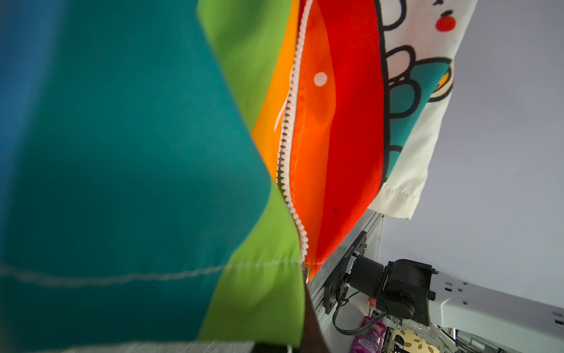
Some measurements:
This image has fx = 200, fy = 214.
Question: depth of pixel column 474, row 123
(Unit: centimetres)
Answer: About 46.8 centimetres.

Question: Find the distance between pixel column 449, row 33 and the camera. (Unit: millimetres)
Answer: Close to 127 millimetres.

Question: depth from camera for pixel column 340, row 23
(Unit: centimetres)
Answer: About 13.0 centimetres.

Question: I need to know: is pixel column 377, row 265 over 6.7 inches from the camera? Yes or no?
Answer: Yes.

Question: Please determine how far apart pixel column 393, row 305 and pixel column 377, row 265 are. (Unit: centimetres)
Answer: Somewhere around 6.8 centimetres.

